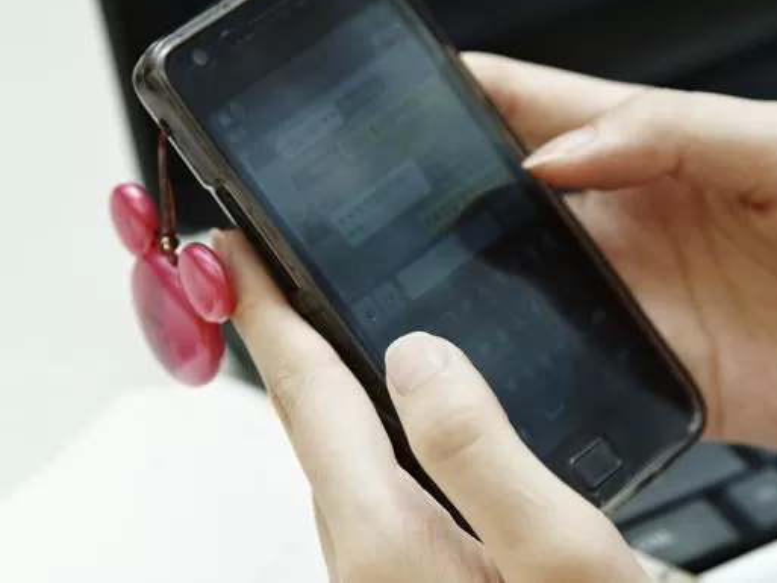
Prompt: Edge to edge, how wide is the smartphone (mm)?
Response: Best guess: 55 millimetres.

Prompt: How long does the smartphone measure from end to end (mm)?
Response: Best guess, 127 millimetres.

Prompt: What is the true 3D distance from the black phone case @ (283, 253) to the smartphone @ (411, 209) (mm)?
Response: Estimated: 31 millimetres.

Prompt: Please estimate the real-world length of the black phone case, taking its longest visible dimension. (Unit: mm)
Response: About 122 millimetres, I think.

